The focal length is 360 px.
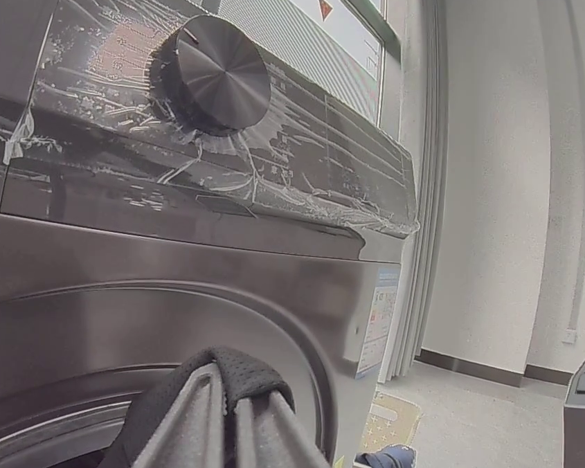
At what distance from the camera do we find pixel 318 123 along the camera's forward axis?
0.24 metres

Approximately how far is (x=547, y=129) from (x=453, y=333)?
4.459 ft

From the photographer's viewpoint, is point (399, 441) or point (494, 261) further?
point (494, 261)

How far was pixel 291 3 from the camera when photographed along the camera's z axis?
1347 millimetres

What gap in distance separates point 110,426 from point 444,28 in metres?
2.89

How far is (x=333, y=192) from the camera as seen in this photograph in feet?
0.81

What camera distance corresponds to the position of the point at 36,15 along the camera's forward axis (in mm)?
92

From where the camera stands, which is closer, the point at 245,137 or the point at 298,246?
the point at 245,137

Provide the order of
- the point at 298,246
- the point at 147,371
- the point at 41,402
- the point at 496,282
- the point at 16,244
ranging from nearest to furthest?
the point at 16,244 → the point at 41,402 → the point at 147,371 → the point at 298,246 → the point at 496,282

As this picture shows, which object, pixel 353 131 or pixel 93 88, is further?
pixel 353 131

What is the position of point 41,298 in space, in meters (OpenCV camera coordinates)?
(-0.101, 0.030, 0.126)

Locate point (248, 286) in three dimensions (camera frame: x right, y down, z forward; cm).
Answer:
(-2.4, 3.0, 20.6)

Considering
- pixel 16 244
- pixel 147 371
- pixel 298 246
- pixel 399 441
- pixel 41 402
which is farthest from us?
pixel 399 441

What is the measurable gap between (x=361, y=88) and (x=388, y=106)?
23.4 cm

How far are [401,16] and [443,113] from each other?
67.5 centimetres

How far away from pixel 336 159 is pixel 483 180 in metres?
2.27

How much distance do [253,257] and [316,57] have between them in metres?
1.58

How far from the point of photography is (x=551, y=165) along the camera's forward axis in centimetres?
195.0

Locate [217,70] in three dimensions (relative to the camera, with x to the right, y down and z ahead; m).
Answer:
(-0.032, -0.073, 0.147)

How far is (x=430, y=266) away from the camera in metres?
2.28

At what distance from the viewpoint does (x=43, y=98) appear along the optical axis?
0.318 ft

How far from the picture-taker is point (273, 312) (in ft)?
0.76

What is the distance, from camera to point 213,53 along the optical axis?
147 mm
